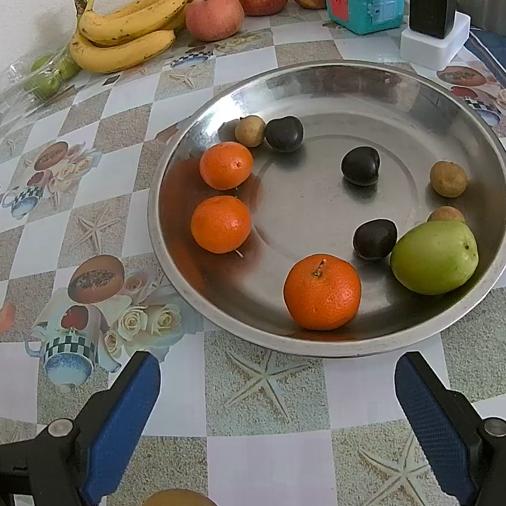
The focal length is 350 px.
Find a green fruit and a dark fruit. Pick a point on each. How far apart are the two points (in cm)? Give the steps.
Green fruit: at (434, 257), depth ≈ 15.6 cm
Dark fruit: at (377, 237), depth ≈ 18.8 cm
Difference across the image ≈ 2.3 cm
Depth difference = 18.8 - 15.6 = 3.2 cm
Straight-line distance = √(difference across the image² + depth difference²) = √(2.3² + 3.2²) = 3.9 cm
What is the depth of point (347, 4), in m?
0.305
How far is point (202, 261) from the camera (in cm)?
21.2
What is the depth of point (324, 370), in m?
0.182
